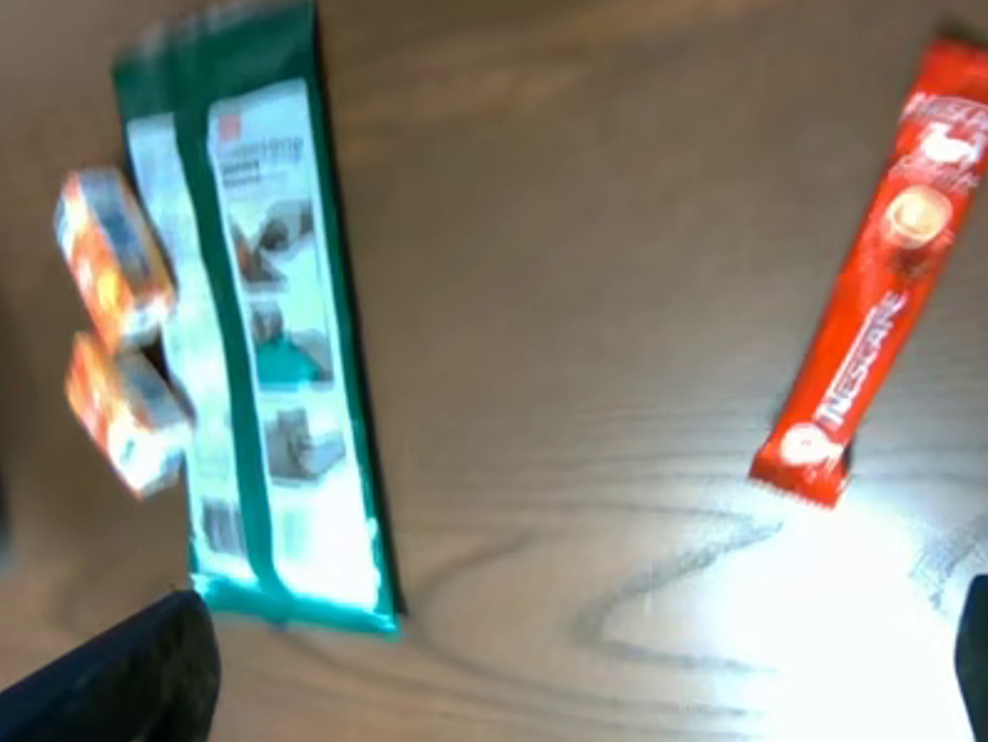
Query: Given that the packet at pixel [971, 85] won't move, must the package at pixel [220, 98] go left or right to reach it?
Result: right
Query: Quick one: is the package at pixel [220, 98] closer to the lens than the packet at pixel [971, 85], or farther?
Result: farther
